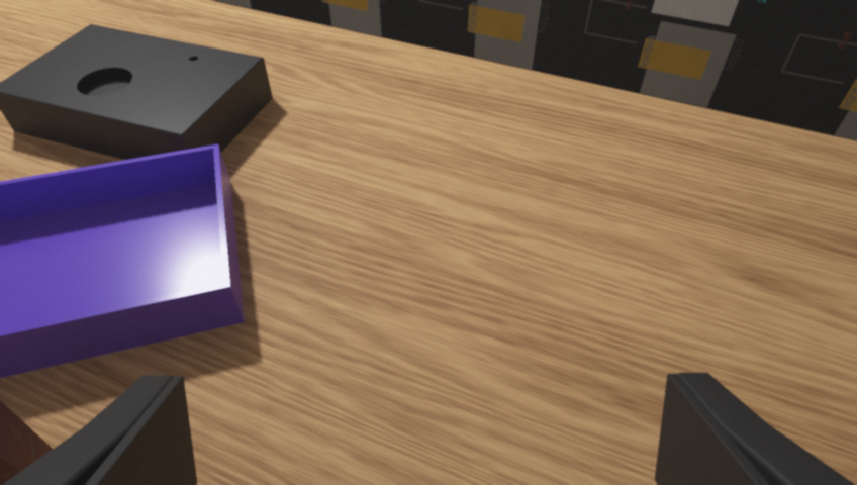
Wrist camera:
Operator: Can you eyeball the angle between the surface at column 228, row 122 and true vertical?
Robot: 0°
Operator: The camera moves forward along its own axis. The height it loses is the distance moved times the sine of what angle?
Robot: 47°
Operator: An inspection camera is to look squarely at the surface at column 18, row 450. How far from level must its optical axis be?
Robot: 0°
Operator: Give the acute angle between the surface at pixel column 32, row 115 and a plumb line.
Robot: 0°
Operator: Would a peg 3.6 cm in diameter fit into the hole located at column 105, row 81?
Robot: nope
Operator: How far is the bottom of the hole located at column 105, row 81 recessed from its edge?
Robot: 0.6 cm
